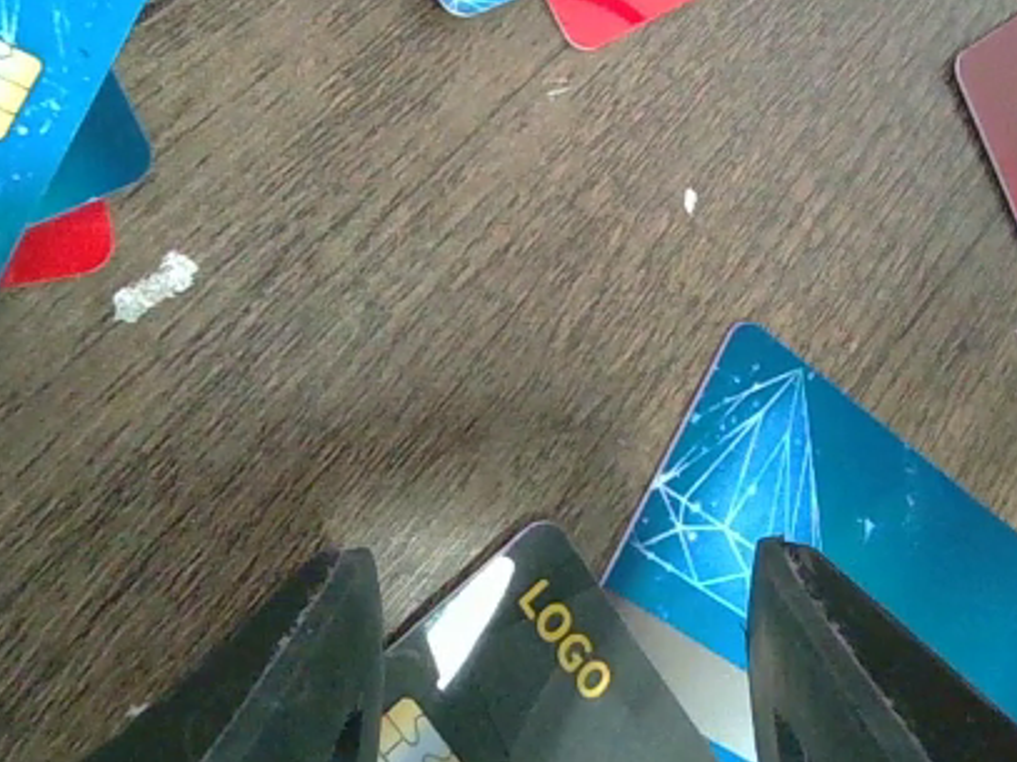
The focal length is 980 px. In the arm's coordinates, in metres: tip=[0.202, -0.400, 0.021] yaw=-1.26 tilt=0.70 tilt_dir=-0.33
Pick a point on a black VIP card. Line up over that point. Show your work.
Black VIP card: pixel (535, 728)
Where the gripper would land: (514, 582)
Offset right in the picture ≈ 0.002 m
Offset up in the picture ≈ -0.015 m
Picture right, in the arm's axes = (cos(yaw), sin(yaw)) = (cos(-1.26), sin(-1.26)) = (0.306, -0.952)
Picture up, in the arm's axes = (-sin(yaw), cos(yaw)) = (0.952, 0.306)
Move = offset right × picture right + offset up × picture up = 0.002 × (0.306, -0.952) + (-0.015) × (0.952, 0.306) = (-0.014, -0.006) m
Goal = tip + move = (0.202, -0.400) + (-0.014, -0.006) = (0.188, -0.406) m
Distance to move = √((-0.014)² + (-0.006)²) = 0.015 m
Already lined up (within 0.02 m)? 0.015 < 0.02, so yes
